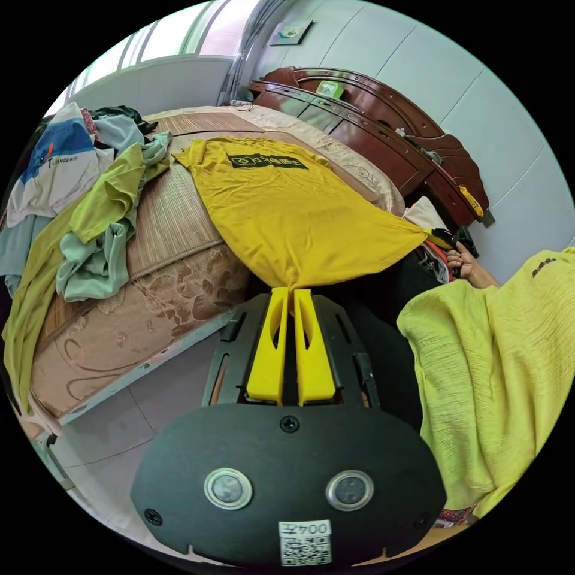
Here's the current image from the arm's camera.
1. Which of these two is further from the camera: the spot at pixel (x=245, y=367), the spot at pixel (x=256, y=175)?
the spot at pixel (x=256, y=175)
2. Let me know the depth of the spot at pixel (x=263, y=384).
6.4 centimeters
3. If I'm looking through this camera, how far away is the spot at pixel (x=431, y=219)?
75.2 centimeters
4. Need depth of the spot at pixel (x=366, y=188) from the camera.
87.0 centimeters
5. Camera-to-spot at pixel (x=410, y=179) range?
83.4 centimeters
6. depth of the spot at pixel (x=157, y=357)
38.9 centimeters
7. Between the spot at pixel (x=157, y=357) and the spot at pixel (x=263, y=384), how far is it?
53.3 centimeters
